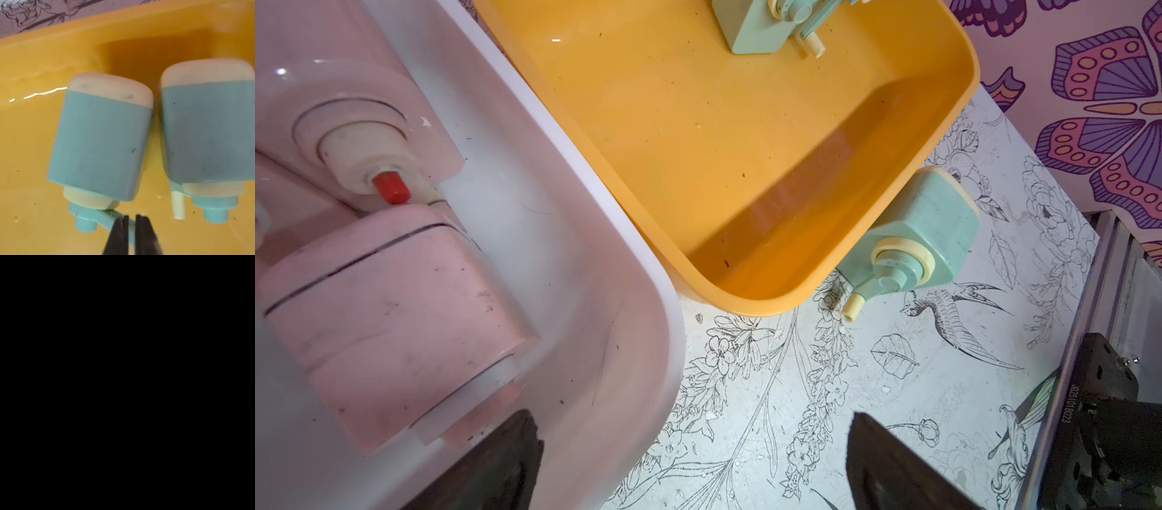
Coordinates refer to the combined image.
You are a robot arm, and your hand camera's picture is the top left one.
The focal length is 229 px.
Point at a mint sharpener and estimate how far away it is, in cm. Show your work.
Position in the image: (99, 141)
Edges: (81, 231), (115, 76)
Size in pixels = √((115 − 81)² + (231 − 76)²) = 159 px
True size ≈ 8.8 cm
Depth = focal length × true size ÷ size in pixels = 229 × 8.8 ÷ 159 = 12.7 cm
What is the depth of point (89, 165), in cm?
12.7
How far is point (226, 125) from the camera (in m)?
0.121
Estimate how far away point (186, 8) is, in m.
0.143
